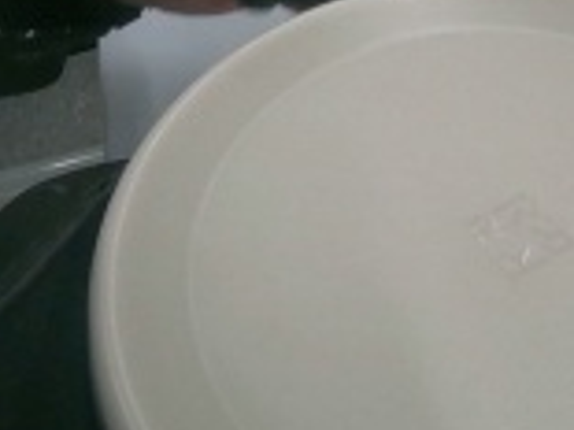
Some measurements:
Give the pixel coordinates of the lid.
=> <531, 305>
